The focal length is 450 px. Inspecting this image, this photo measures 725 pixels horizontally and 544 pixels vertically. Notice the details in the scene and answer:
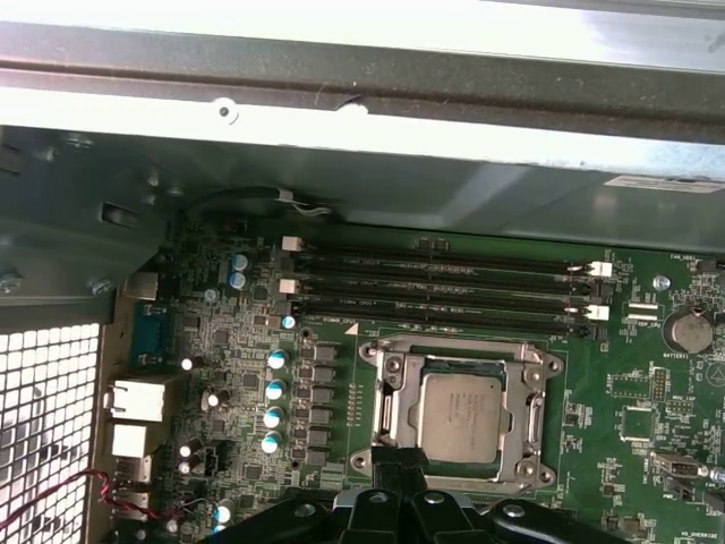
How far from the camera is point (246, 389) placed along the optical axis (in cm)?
22.7

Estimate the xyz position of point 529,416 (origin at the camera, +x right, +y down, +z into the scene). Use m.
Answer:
(0.082, 0.068, 0.220)

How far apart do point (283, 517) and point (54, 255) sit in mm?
99

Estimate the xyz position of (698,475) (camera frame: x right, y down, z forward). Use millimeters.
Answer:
(162, 95, 213)

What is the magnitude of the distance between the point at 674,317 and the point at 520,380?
86mm

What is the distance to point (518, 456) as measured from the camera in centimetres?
21.8

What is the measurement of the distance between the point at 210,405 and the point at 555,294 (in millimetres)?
182

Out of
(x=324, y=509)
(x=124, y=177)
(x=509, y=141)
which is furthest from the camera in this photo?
(x=124, y=177)

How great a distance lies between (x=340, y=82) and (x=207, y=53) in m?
0.02

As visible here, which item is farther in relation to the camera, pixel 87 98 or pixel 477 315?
pixel 477 315

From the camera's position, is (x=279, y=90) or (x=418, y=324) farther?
(x=418, y=324)

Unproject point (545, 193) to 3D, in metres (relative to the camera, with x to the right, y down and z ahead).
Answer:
(0.057, -0.026, 0.139)

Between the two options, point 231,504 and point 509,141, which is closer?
point 509,141

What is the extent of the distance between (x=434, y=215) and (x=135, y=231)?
11.9 centimetres

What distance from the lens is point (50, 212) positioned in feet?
0.39

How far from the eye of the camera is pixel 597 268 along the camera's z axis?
211mm

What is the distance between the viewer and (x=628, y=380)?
22.6 centimetres

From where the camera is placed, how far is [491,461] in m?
0.22

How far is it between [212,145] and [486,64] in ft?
0.28

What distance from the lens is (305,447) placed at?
225 mm

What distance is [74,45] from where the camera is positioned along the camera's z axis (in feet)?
0.26

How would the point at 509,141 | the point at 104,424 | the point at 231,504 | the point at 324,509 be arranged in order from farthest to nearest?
the point at 231,504 → the point at 104,424 → the point at 324,509 → the point at 509,141

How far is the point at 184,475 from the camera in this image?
0.22 metres
